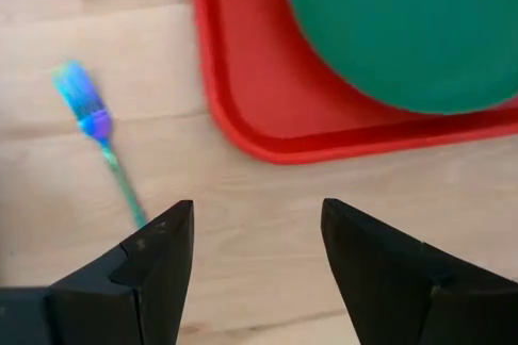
Where would the fork located at <76, 88> land, top or bottom, once the image is given a quarter-turn clockwise?
top

If a tool sits on the right side of the fork located at <76, 88> in the camera's view and pushes it sideways, will the fork located at <76, 88> move away from the gripper?
yes

